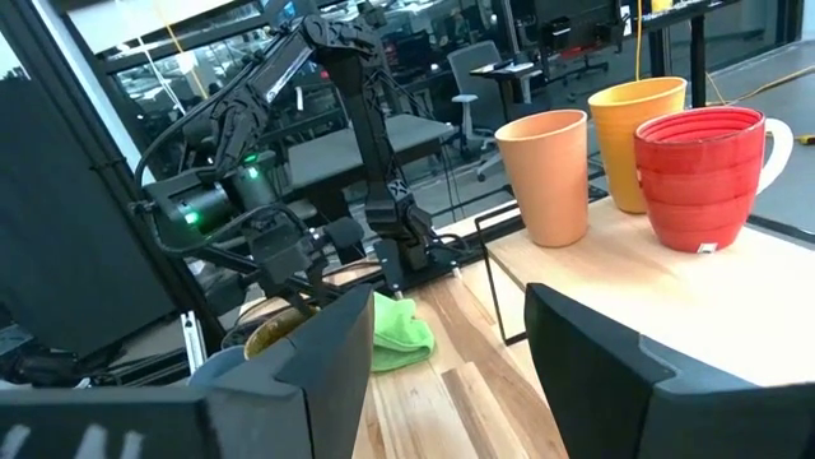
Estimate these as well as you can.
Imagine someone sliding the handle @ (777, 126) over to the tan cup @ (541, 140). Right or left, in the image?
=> Left.
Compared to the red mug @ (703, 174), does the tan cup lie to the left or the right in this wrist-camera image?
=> Left.
